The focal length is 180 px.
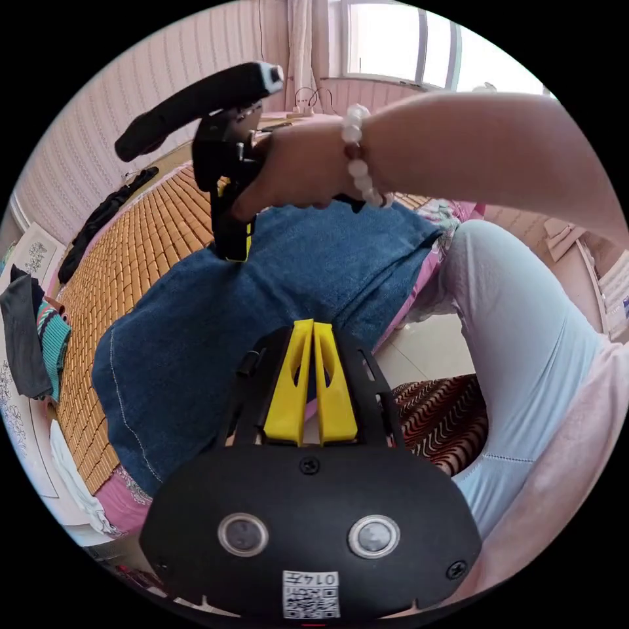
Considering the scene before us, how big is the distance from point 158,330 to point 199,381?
0.109 metres

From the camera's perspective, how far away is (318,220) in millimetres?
304

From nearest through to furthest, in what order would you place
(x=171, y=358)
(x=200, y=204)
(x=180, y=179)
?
(x=171, y=358) → (x=200, y=204) → (x=180, y=179)

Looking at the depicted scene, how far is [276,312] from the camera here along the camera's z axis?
0.237 metres

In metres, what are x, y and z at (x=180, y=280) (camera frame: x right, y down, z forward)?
(-0.217, -0.066, 0.244)

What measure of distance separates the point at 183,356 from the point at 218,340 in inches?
2.23

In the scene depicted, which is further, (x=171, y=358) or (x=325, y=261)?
(x=325, y=261)

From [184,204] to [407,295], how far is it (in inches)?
25.95

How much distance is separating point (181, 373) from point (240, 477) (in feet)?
0.709

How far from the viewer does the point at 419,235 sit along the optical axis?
1.027 feet

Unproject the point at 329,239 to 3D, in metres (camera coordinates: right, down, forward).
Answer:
(0.023, -0.137, 0.291)

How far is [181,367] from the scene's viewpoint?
0.198 m

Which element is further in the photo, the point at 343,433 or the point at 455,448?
the point at 455,448

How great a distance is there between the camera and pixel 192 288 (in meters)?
0.241

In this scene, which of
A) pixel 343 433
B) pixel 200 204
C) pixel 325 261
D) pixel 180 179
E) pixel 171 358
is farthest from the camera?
pixel 180 179

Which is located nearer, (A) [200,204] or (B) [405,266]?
(B) [405,266]

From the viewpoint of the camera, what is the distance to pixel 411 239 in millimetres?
308

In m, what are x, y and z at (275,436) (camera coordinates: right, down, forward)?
(-0.015, 0.043, 0.060)

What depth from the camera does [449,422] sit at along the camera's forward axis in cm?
26.5

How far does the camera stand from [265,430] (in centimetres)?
6.1

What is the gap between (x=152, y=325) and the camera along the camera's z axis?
0.213 m

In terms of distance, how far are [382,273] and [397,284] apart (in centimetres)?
3.1

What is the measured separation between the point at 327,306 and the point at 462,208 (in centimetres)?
55.9
